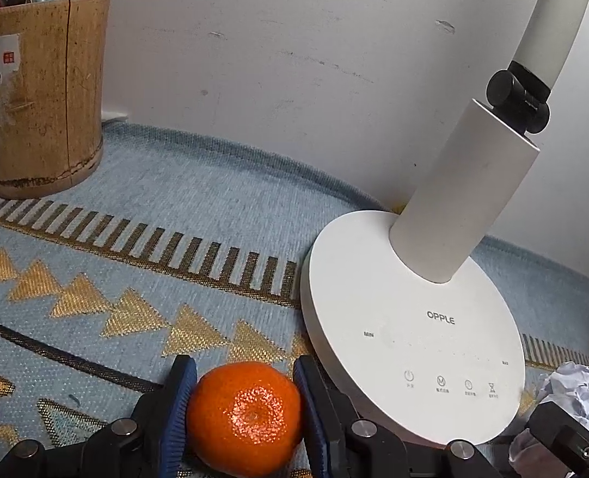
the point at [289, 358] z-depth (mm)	190
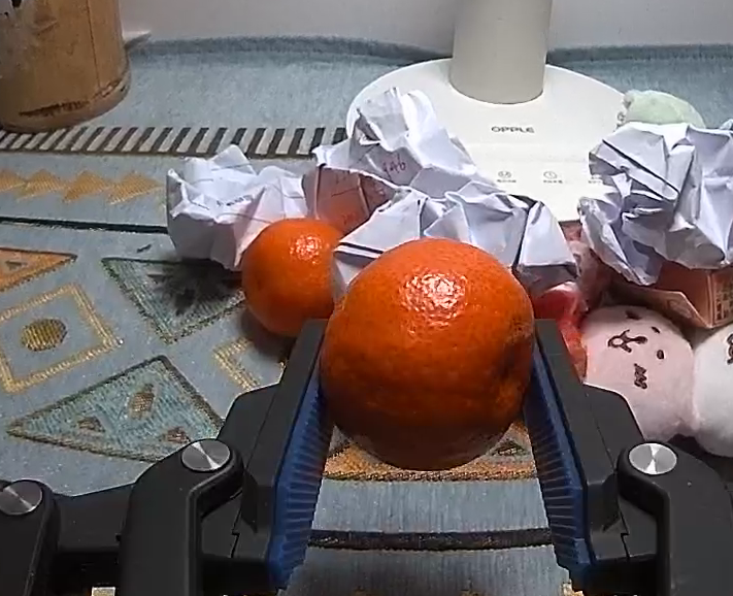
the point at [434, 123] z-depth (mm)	263
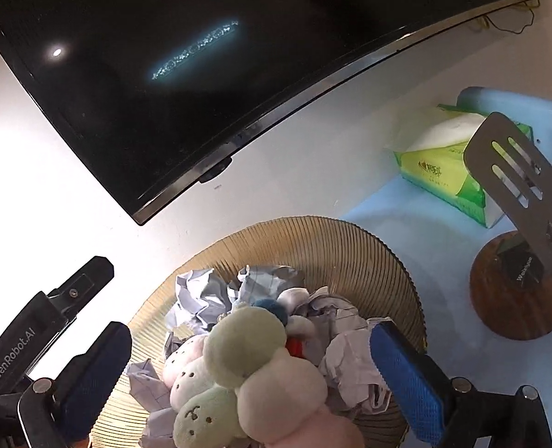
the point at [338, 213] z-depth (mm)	452
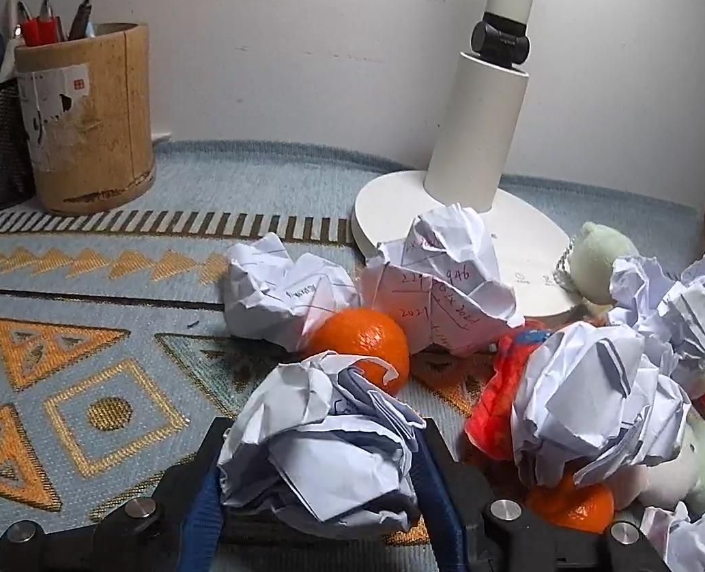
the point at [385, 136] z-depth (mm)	429
